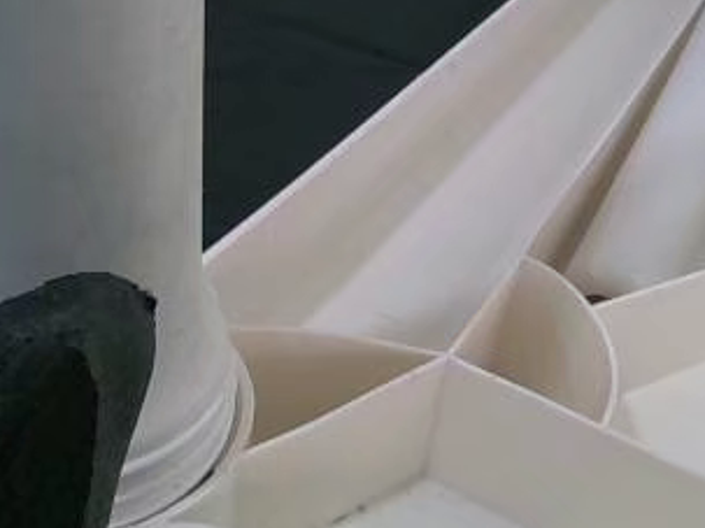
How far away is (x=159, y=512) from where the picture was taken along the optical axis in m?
0.147

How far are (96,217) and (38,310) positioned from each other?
0.105ft

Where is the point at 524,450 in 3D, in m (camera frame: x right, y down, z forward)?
(0.032, 0.034, 0.177)

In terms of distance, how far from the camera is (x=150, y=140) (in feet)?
0.381

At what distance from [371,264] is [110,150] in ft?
0.416

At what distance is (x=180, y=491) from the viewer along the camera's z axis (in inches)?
5.84

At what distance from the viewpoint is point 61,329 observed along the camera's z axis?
8.3cm

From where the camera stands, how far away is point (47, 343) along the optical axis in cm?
8.0

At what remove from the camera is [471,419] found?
179 mm

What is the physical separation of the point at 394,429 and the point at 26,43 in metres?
0.100

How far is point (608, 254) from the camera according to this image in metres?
0.224

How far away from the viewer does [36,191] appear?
0.112 m

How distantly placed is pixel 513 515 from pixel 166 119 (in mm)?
107

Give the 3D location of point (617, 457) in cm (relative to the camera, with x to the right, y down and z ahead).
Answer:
(4.7, 3.4, 17.0)

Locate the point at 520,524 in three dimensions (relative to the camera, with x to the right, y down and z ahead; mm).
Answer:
(32, 49, 183)

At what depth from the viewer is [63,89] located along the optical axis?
107 mm
